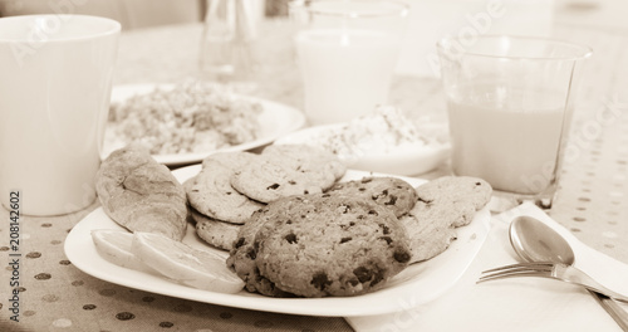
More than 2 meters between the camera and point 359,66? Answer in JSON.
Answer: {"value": false}
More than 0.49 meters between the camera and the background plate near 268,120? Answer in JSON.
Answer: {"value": true}
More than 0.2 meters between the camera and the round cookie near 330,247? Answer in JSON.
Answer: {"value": true}
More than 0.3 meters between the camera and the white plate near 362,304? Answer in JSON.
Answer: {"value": true}
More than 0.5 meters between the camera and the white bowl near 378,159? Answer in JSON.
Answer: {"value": true}
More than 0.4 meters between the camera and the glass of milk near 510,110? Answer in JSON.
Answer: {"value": true}
